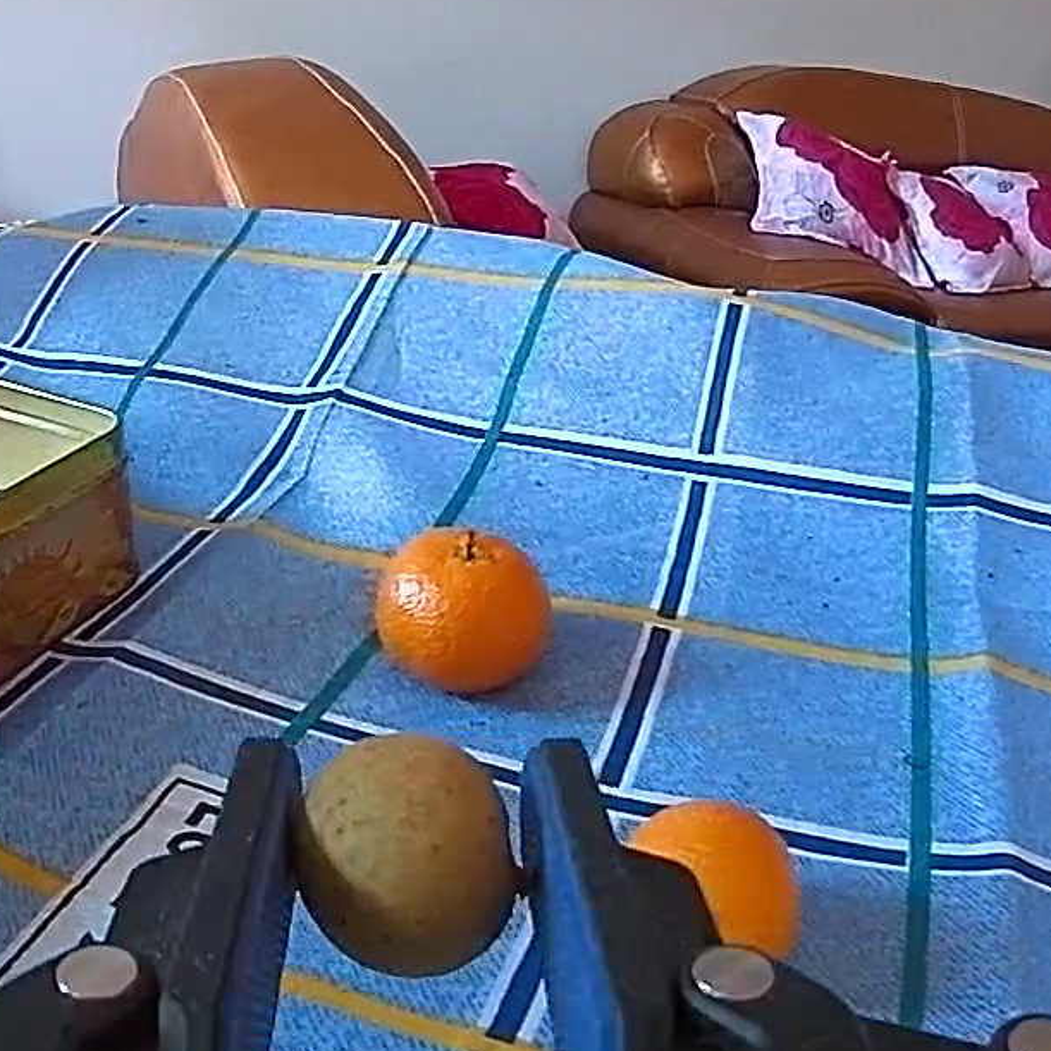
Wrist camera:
If a depth image from this camera shows near things brighter, would the orange @ (460, 614) appear brighter than the small tan fruit @ (403, 862)?
no
At a constant speed, which of the small tan fruit @ (403, 862) or the orange @ (460, 614) would the camera reach later if heading straight for it?
the orange
